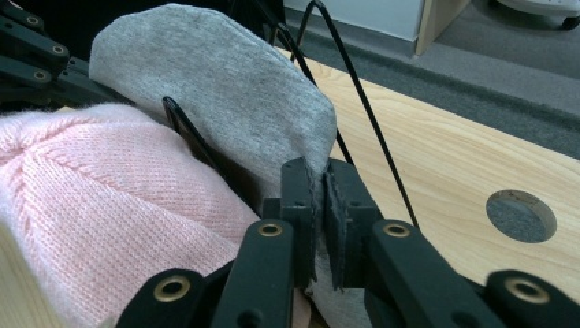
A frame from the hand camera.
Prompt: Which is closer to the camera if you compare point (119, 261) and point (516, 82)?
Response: point (119, 261)

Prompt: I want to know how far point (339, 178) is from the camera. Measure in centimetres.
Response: 9.4

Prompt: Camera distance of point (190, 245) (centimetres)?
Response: 8.6

